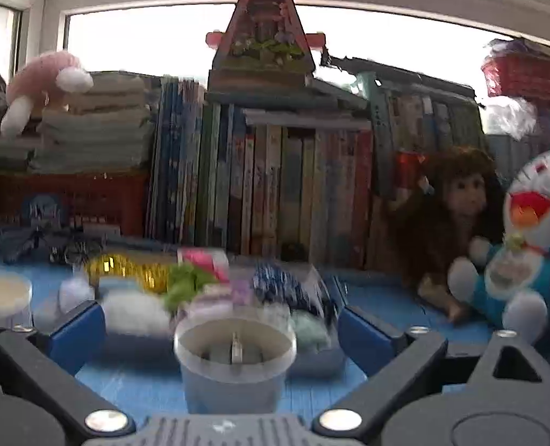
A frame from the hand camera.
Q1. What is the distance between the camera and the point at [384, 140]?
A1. approx. 0.640 m

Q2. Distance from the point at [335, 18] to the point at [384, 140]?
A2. approx. 0.320 m

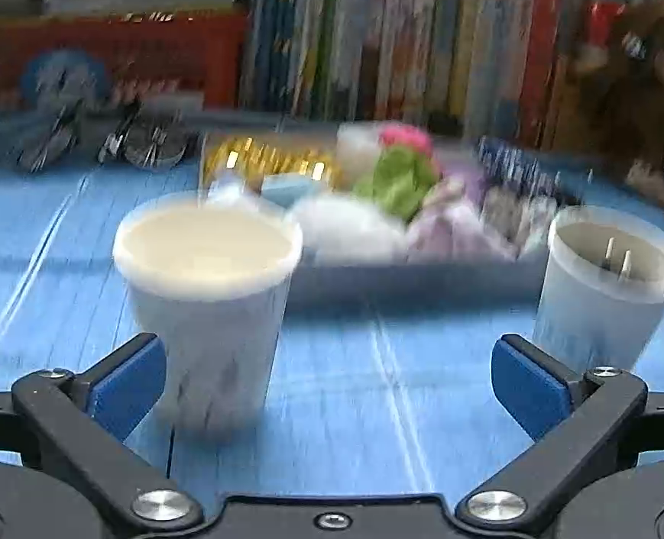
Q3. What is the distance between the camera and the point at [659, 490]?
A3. approx. 0.059 m

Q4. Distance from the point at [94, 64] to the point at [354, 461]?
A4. approx. 0.483 m

